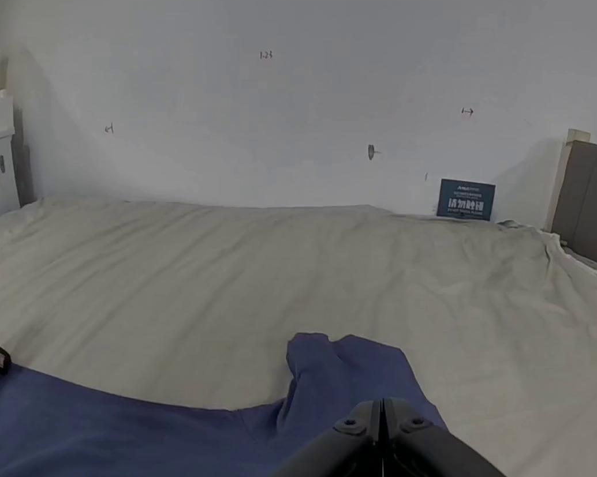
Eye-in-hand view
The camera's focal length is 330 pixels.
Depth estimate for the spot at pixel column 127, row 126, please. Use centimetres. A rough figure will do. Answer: 109
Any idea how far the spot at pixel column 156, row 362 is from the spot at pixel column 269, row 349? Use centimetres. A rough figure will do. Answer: 15
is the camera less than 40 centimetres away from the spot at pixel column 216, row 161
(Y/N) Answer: N.
